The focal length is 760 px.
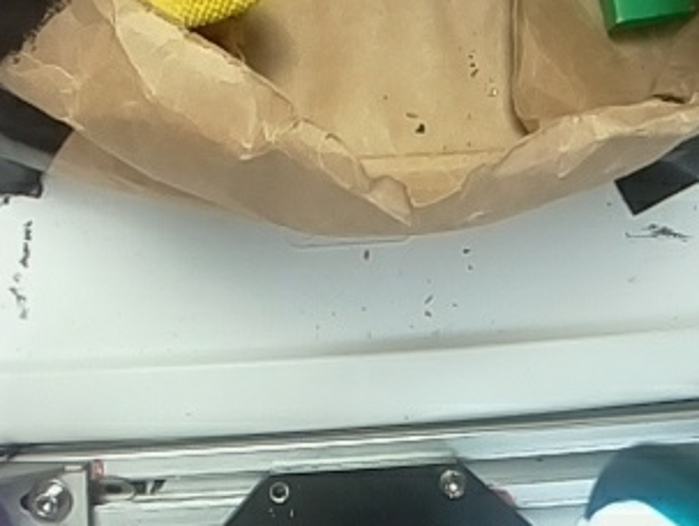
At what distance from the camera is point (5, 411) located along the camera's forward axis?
0.28 meters

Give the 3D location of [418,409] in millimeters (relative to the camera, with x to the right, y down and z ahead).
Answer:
(26, 54, 286)

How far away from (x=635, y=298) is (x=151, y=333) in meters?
0.18

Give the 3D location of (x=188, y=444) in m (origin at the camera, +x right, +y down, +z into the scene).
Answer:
(-0.060, 0.068, 0.281)

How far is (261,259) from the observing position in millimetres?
285

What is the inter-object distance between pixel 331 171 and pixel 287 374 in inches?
5.42

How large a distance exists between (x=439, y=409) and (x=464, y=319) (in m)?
0.04

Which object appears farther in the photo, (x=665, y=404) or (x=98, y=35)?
(x=665, y=404)

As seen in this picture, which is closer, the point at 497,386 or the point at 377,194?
the point at 377,194

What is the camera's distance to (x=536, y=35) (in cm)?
28.2

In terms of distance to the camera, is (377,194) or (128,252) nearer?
(377,194)

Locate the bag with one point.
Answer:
[335,158]

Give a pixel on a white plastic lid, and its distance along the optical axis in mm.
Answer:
(381,307), 287 mm

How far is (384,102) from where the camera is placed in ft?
0.95

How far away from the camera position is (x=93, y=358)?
0.917 ft

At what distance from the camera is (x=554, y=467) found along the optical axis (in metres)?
0.29

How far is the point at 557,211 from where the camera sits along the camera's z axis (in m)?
0.29

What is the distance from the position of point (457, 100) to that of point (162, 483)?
0.18 m

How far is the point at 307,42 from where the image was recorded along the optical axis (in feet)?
0.94
